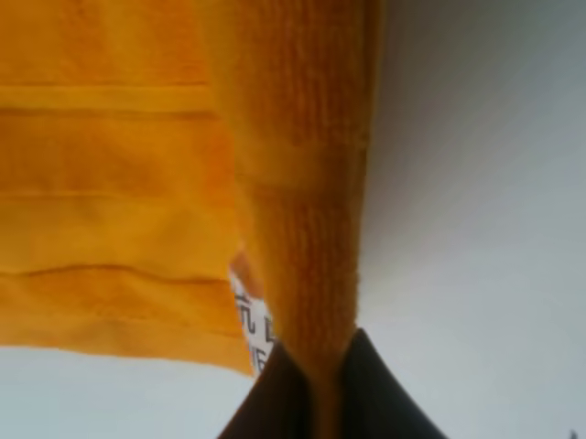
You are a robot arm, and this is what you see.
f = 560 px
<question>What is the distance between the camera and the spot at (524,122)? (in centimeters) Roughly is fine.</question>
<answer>That's 16 centimeters.</answer>
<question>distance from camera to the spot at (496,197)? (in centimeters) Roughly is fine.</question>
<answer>I'd say 17 centimeters.</answer>
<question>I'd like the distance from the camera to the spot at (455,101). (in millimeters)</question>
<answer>Approximately 164 millimeters.</answer>
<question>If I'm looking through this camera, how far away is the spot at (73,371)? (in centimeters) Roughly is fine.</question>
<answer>Roughly 23 centimeters.</answer>
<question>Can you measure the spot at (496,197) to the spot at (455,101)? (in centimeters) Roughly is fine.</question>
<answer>Straight line: 3 centimeters.</answer>
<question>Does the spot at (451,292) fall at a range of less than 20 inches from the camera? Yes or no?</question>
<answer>Yes.</answer>
